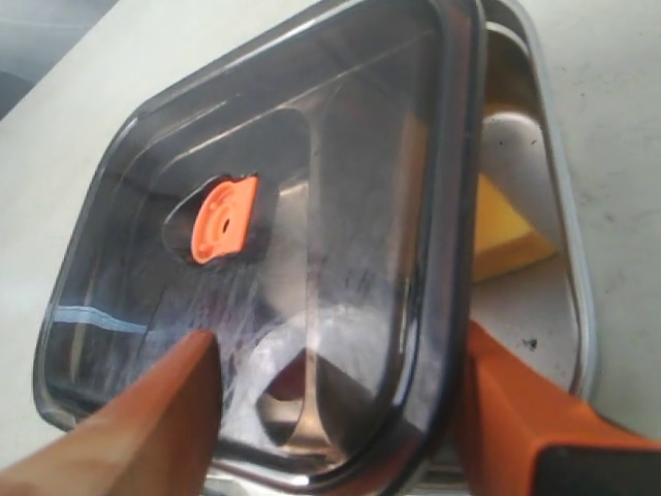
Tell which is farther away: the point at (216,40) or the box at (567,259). the point at (216,40)
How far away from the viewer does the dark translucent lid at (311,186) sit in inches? 6.0 inches
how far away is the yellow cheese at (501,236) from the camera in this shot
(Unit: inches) 6.6 inches
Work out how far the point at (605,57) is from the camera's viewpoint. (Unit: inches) 7.5 inches
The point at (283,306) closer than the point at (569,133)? yes
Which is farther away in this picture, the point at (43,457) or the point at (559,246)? the point at (559,246)
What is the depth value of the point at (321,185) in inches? 5.9 inches
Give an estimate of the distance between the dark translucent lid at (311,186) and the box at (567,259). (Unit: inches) 3.6 inches
